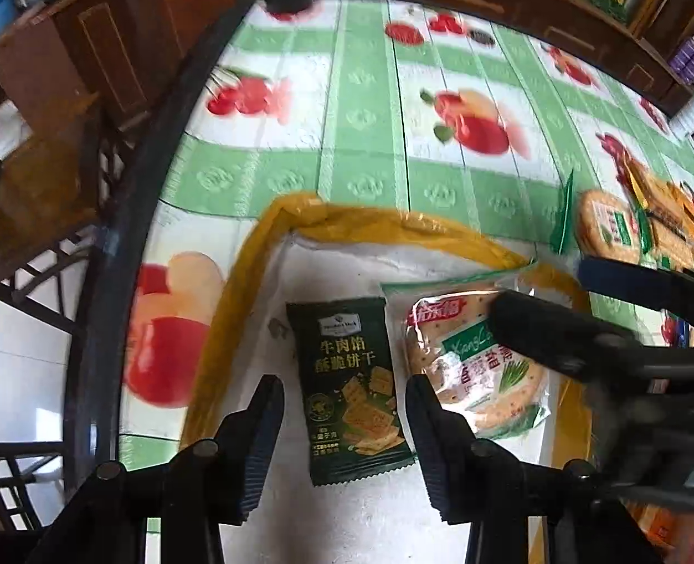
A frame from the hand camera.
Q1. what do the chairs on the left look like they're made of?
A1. they look like they're made of dark wood.

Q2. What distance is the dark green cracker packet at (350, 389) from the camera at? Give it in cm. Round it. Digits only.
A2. 15

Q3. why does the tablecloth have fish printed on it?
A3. it's fruit, not fish

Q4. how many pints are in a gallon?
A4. there are 8 pints in a gallon.

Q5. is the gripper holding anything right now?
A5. it doesn't seem to be holding anything, its jaws are open around the dark green packet.

